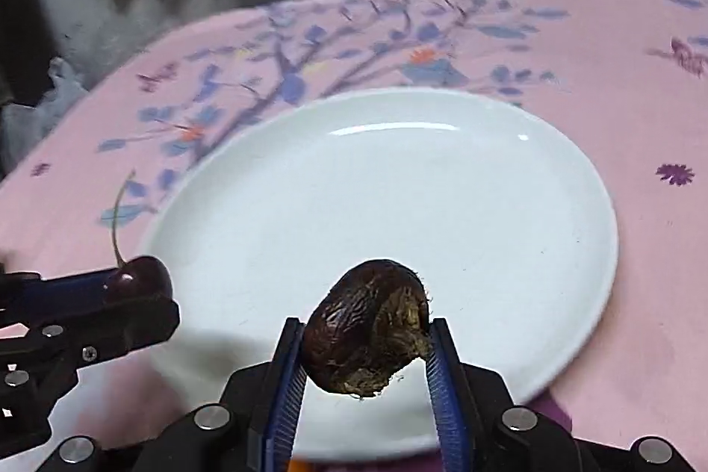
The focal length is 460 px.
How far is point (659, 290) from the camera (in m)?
0.193
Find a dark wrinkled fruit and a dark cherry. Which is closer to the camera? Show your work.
Dark wrinkled fruit: pixel (370, 325), depth ~ 10.7 cm
Dark cherry: pixel (142, 278), depth ~ 16.0 cm
Comparison: 10.7 < 16.0
Closer: dark wrinkled fruit
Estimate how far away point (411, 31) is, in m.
0.465
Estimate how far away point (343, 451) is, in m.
0.143
